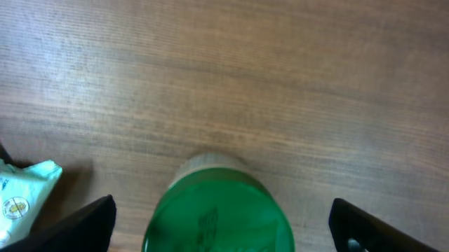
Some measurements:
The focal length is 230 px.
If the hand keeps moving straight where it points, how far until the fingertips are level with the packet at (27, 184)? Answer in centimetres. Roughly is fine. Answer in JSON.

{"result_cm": 4}

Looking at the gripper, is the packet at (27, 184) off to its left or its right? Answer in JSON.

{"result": "left"}

